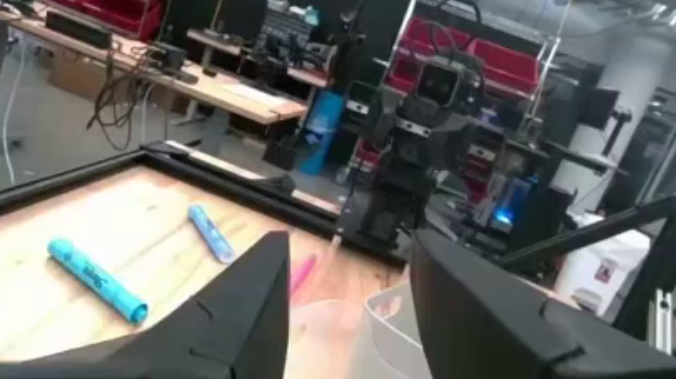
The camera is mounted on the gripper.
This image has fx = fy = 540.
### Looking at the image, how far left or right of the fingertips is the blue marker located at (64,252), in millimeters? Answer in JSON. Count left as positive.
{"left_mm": 222}

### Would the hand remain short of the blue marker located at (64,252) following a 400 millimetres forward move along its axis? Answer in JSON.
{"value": false}

